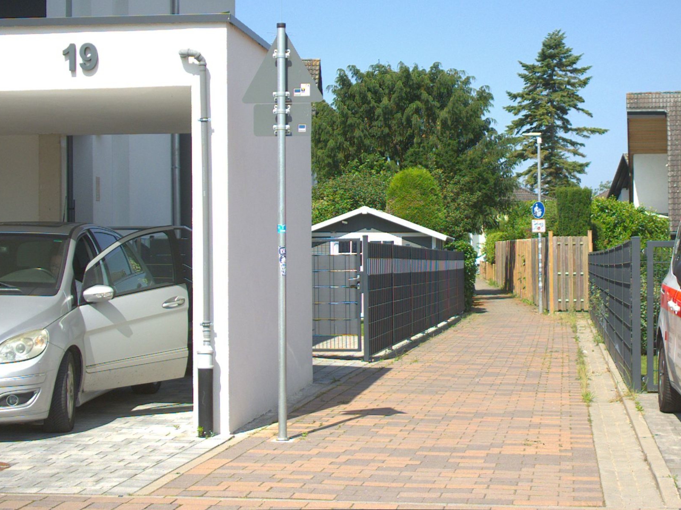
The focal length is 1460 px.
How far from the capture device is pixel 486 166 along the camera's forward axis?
42.2 metres

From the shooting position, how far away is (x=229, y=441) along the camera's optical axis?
10.4 metres

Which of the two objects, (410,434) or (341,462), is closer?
(341,462)

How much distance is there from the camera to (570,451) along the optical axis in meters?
10.2

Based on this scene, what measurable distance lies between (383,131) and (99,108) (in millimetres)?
34400

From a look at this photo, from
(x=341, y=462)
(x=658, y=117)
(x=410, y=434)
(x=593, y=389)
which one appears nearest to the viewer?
(x=341, y=462)

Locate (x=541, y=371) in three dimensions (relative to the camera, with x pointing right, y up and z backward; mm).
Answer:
(2408, -1387, -17468)

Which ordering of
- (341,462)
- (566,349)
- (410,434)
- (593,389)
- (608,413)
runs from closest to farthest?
(341,462), (410,434), (608,413), (593,389), (566,349)

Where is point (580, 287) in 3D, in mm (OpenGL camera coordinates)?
(5837, -774, -35352)

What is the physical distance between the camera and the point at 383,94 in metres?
46.2

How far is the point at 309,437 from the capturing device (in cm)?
1069

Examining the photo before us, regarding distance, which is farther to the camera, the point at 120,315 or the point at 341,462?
the point at 120,315

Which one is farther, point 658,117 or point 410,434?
point 658,117

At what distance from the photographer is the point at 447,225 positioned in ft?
120

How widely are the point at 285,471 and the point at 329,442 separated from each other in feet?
4.95

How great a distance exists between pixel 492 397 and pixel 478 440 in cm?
329

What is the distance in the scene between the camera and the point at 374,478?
8865 millimetres

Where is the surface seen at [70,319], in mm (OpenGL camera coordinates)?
(-1996, -477, -10795)

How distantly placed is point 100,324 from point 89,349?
0.89 ft

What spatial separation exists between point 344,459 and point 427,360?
919 cm

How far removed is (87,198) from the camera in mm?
16779

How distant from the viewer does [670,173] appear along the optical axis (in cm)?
6475

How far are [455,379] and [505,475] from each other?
6993mm
